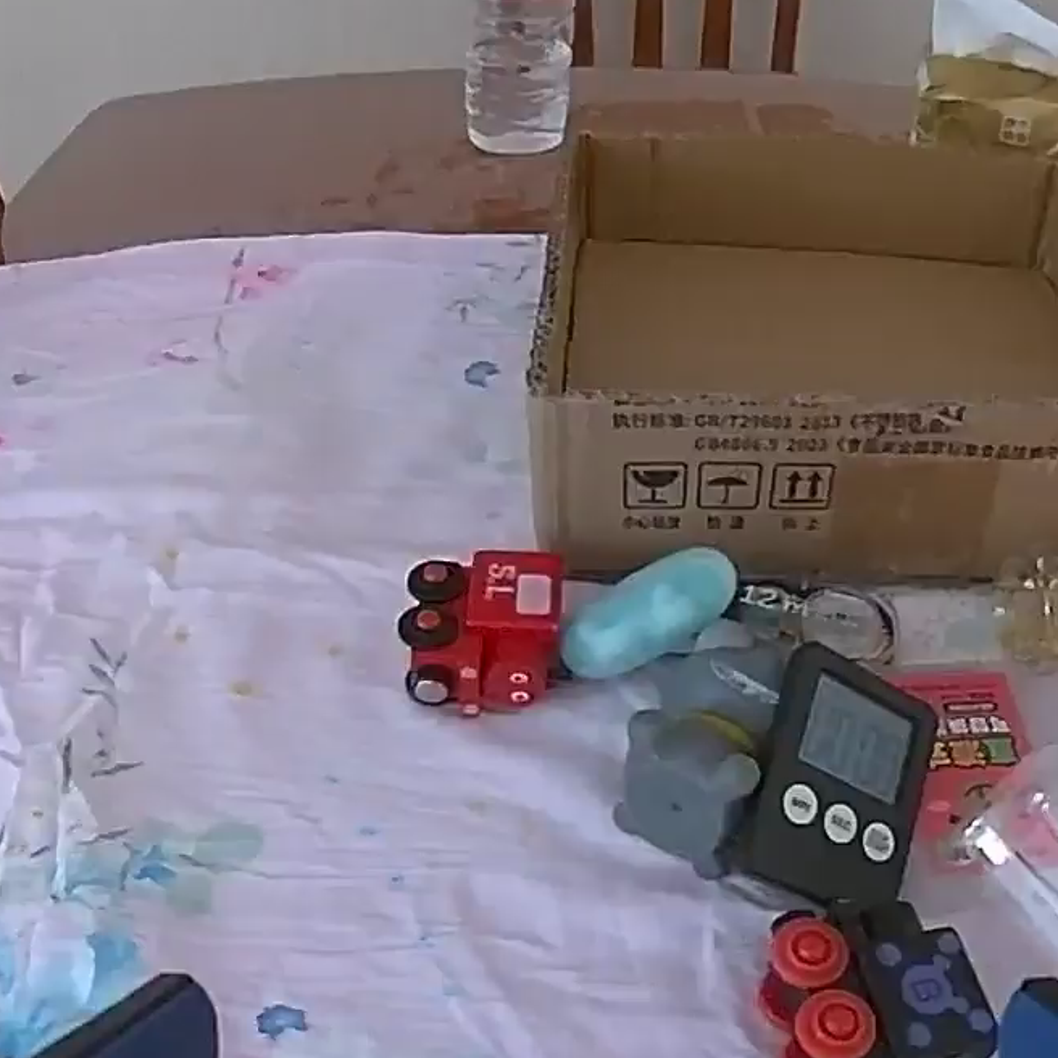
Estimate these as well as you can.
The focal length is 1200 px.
Given a 1 in finger opening, is the red toy train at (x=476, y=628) too wide? True or false?
true
Toward the cardboard box at (x=844, y=358), how far does the black timer at (x=834, y=810) need to go in each camera direction: left/right, up/down, forward/back? (in inches)
1.5 in to the right, 6.9 in up, 6.8 in forward
Horizontally in the photo, is the path from the red toy train to the cardboard box at (x=844, y=358) to the right or to the left?
right
Compared with the red toy train, is the black timer down or up in the picture?
down
